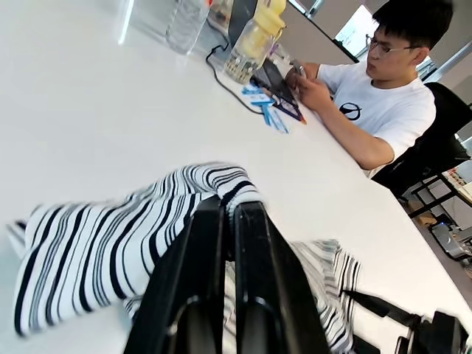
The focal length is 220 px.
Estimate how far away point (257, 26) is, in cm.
50.4
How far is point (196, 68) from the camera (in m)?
0.49
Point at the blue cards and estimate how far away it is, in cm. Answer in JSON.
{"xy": [270, 115], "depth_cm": 56.1}
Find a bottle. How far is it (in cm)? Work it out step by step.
Position in the image: (186, 23)
Opposite edges: (172, 18), (201, 29)
Apparent span = sqrt((201 - 172)^2 + (29 - 18)^2) = 31 px
Real span: about 6.0 cm
Distance = focal length * real span / apparent span = 220 * 6.0 / 31 = 42.6 cm
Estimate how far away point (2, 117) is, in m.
0.20
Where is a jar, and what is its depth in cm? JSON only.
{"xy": [252, 48], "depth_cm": 53.0}
